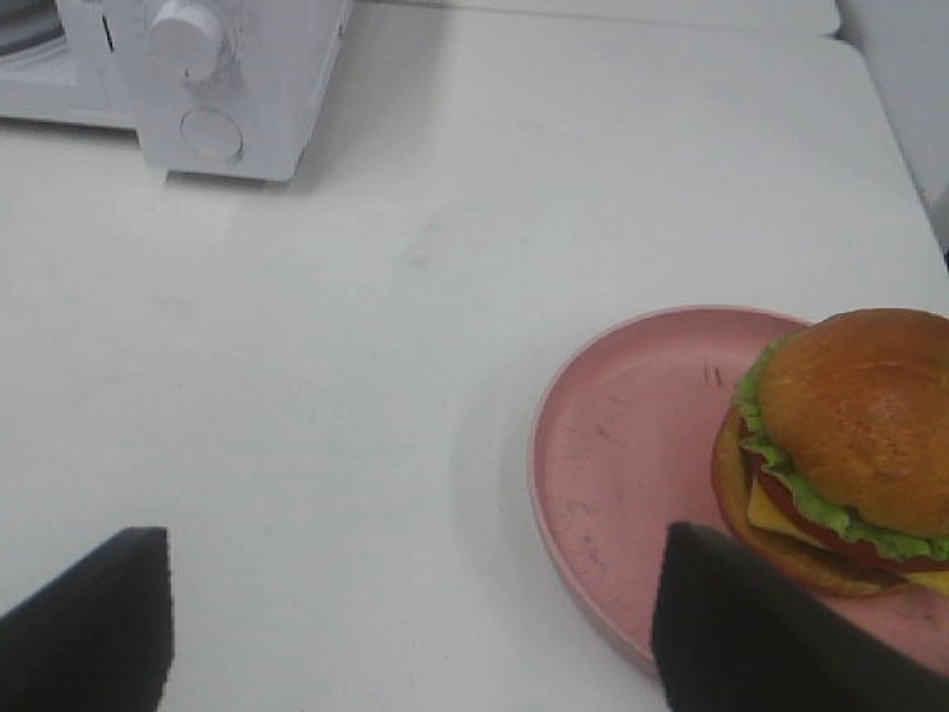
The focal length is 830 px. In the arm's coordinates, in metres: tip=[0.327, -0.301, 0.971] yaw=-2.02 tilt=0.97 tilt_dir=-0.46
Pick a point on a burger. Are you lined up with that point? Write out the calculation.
Burger: pixel (840, 449)
Going straight down, the gripper lands: below the image
Error right in the image ≈ 0.160 m
Error up in the image ≈ 0.105 m
Image right, in the arm's axes = (cos(yaw), sin(yaw)) = (cos(-2.02), sin(-2.02)) = (-0.434, -0.901)
Image up, in the arm's axes = (-sin(yaw), cos(yaw)) = (0.901, -0.434)
Move = error right × image right + error up × image up = 0.160 × (-0.434, -0.901) + 0.105 × (0.901, -0.434) = (0.025, -0.190) m
New position = tip + move = (0.327, -0.301) + (0.025, -0.190) = (0.352, -0.491) m
Distance to move = √(0.025² + (-0.190)²) = 0.192 m
Lined up (within 0.02 m)? 0.192 ≥ 0.02, so no
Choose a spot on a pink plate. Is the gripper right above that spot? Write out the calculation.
Pink plate: pixel (631, 453)
Going straight down, the gripper lands: below the image
Error right in the image ≈ 0.118 m
Error up in the image ≈ 0.157 m
Image right, in the arm's axes = (cos(yaw), sin(yaw)) = (cos(-2.02), sin(-2.02)) = (-0.434, -0.901)
Image up, in the arm's axes = (-sin(yaw), cos(yaw)) = (0.901, -0.434)
Move = error right × image right + error up × image up = 0.118 × (-0.434, -0.901) + 0.157 × (0.901, -0.434) = (0.090, -0.174) m
New position = tip + move = (0.327, -0.301) + (0.090, -0.174) = (0.417, -0.475) m
Distance to move = √(0.090² + (-0.174)²) = 0.196 m
Lined up (within 0.02 m)? 0.196 ≥ 0.02, so no
